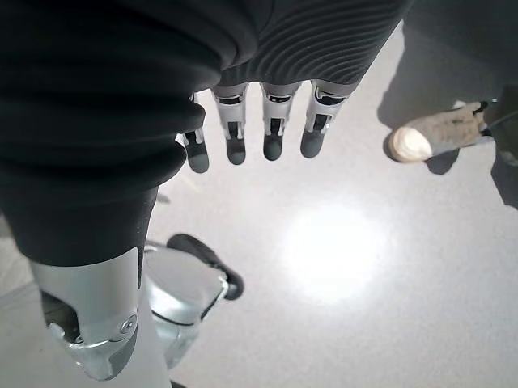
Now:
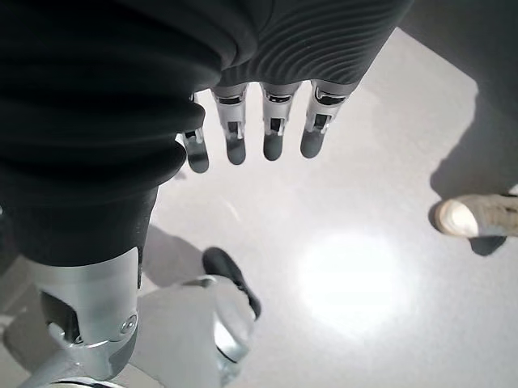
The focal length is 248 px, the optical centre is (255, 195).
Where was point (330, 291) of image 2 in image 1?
[309, 246]
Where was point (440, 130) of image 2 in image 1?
[376, 65]
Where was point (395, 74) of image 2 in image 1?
hidden
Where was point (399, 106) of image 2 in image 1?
hidden
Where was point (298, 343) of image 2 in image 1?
[290, 306]
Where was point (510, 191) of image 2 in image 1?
[453, 106]
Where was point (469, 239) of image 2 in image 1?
[425, 161]
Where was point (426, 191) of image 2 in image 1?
[376, 126]
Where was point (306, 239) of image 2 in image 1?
[273, 201]
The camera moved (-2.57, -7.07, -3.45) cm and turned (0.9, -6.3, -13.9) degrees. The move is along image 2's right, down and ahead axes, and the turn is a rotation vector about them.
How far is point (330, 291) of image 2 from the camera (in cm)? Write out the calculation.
Same point in image 1: (309, 246)
Lens distortion: small
Corrected for the turn = (309, 246) rotated by (-0.9, 6.3, 13.9) degrees = (323, 267)
Parallax in y = 267 − 291 = -24 px
Pixels from centre = 267 − 195 = 72 px
Depth = (focal length × move down − pixels from centre × move ahead) / parallax = (248 × (-7.07) − 72 × (-3.45)) / (-24) = (-1753.36 − (-248.4)) / (-24) = -1504.96 / (-24) = 62.7 cm
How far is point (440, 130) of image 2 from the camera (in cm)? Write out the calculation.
Same point in image 1: (376, 65)
Lens distortion: small
Corrected for the turn = (376, 65) rotated by (-0.9, 6.3, 13.9) degrees = (440, 99)
Parallax in y = 99 − 130 = -31 px
Pixels from centre = 99 − 195 = -96 px
Depth = (focal length × move down − pixels from centre × move ahead) / parallax = (248 × (-7.07) − (-96) × (-3.45)) / (-31) = (-1753.36 − 331.2) / (-31) = -2084.56 / (-31) = 67.2 cm
